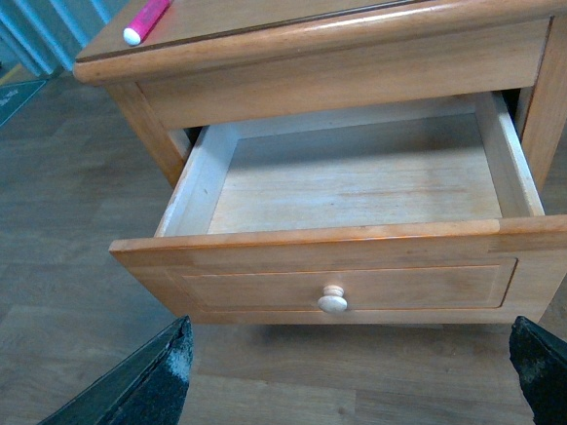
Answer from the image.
Relative to my fingers, the drawer located at (388, 213) is on my right.
Relative to my fingers, the pink marker located at (141, 31) is on my left.
Counting only the direction the gripper points, the pink marker located at (141, 31) is ahead of the jaw tips by 332 mm.
The gripper-frame vertical offset from the gripper line to the pink marker located at (141, 31) comes out to 57 mm up.
Moving straight along its axis, the tool tip reaches the level of the drawer located at (388, 213) after 310 mm.
